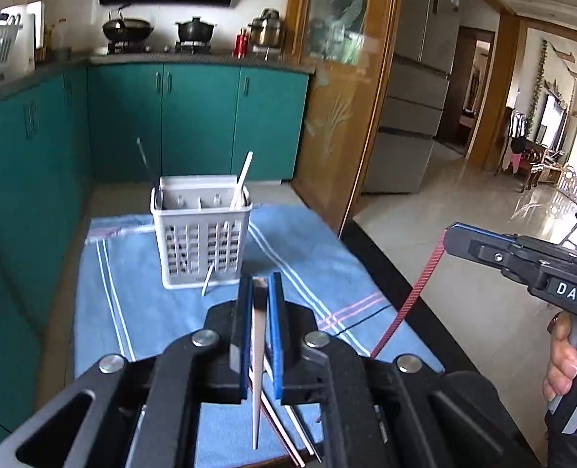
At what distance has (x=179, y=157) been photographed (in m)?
1.620

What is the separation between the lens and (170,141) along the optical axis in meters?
1.538

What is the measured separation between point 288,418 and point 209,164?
160.8 cm

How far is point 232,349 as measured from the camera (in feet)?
0.263

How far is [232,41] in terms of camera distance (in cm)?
174.5

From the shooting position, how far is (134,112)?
1363 mm

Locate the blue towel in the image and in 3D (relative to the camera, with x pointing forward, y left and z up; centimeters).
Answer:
[141,310], at (41.8, 22.6, -12.4)

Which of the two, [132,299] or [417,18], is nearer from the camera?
[132,299]

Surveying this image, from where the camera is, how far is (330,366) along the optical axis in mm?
73

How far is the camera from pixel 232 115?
158.5 cm

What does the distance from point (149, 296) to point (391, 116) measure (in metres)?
1.816

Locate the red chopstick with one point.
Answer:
(409, 305)

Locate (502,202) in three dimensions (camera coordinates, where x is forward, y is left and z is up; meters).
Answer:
(2.688, -2.384, 0.279)

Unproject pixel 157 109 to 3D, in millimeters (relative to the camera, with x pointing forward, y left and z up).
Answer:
(1404, 701, 666)

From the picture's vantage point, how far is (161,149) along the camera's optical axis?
5.080 feet

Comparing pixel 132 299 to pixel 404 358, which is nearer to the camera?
pixel 404 358

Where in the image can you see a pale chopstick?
[257,383]

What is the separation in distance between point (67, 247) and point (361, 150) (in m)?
1.371

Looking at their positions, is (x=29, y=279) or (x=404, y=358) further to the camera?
(x=29, y=279)

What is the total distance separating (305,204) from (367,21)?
3.697ft

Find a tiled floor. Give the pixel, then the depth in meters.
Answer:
(453, 207), 2.257 meters

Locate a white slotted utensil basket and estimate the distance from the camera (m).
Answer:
[201,232], 0.418 m
